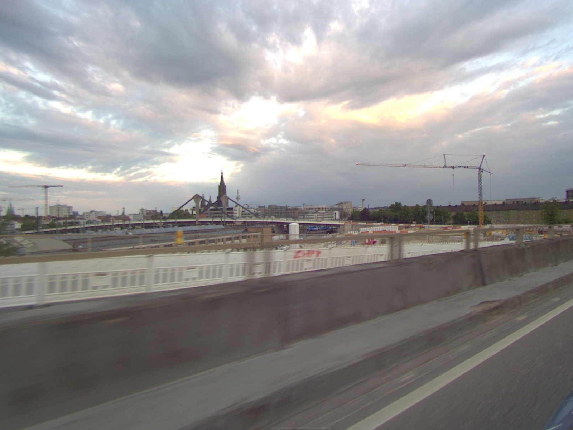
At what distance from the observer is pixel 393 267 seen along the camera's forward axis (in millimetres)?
15866

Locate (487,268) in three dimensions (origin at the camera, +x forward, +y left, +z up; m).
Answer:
(6.40, -3.71, -0.94)

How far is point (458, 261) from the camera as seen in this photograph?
5.78 m

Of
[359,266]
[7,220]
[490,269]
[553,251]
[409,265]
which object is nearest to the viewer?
[490,269]

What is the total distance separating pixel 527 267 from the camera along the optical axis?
7512 mm

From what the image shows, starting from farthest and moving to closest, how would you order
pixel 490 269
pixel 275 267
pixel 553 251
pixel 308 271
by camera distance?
pixel 308 271, pixel 275 267, pixel 553 251, pixel 490 269

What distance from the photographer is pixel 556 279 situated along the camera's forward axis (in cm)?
670

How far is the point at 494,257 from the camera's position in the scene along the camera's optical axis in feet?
21.6

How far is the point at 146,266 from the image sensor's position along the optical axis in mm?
8928

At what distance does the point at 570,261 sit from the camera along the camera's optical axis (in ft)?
29.7

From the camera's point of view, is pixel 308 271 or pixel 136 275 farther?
pixel 308 271

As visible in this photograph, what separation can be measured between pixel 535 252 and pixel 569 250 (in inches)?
102

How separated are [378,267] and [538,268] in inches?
301

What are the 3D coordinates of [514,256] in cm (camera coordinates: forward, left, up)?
(720, -475, -84)

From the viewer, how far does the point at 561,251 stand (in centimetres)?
910

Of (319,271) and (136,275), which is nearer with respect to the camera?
(136,275)

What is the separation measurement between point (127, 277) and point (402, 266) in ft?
37.5

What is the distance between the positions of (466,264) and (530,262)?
2958mm

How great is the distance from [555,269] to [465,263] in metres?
3.55

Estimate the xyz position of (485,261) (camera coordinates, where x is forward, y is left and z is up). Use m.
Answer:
(6.38, -3.66, -0.82)

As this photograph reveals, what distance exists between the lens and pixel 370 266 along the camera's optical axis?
48.5ft

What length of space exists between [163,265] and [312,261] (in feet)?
17.4

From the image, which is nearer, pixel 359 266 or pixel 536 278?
pixel 536 278
